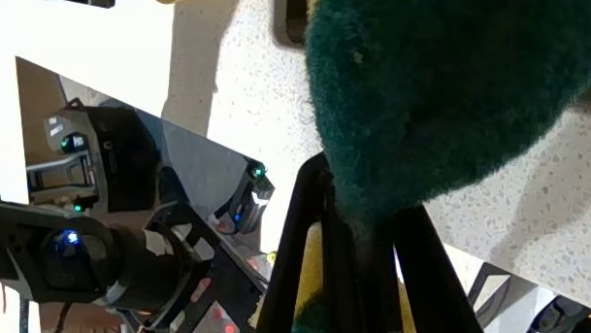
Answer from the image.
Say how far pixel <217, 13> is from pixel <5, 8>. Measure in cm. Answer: approx 63.5 centimeters
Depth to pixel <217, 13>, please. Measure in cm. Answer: It's roughly 56.5 centimeters from the lens.
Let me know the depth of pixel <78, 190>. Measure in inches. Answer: About 100.9 inches.
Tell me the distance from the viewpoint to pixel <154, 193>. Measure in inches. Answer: Around 99.6 inches.
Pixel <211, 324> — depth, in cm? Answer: The depth is 64.6 centimeters.
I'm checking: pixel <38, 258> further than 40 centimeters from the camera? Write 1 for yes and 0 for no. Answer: 1
